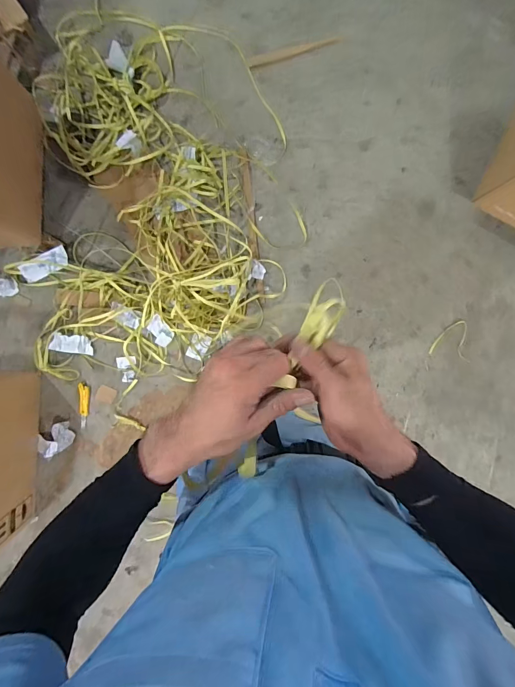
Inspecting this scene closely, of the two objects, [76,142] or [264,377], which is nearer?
[264,377]

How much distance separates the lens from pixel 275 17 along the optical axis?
1.316 meters

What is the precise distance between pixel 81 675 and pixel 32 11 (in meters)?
1.927

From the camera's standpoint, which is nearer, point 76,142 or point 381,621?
point 381,621

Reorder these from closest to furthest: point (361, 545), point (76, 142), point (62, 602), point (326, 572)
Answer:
point (326, 572)
point (361, 545)
point (62, 602)
point (76, 142)

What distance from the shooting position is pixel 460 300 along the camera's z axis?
1488mm

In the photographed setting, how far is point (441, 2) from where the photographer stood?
4.582 feet

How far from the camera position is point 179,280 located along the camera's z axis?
4.230ft

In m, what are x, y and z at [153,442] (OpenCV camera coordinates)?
(-0.096, 0.091, 0.316)

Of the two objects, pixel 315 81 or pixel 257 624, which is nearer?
pixel 257 624

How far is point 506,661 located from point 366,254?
1393 mm

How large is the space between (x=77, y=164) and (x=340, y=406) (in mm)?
1454

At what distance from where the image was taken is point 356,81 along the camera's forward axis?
1323 millimetres

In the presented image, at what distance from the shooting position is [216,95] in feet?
4.462

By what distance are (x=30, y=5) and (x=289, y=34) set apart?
3.207 feet

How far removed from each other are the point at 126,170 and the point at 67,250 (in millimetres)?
392

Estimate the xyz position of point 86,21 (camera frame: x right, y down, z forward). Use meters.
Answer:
(-0.662, -1.253, 1.296)

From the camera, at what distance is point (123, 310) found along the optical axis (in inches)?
52.34

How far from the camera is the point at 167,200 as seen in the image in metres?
1.331

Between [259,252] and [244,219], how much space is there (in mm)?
152

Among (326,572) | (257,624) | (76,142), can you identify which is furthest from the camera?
(76,142)

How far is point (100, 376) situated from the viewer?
4.696 feet

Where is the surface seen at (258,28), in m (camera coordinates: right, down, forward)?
(0.005, -1.284, 1.335)
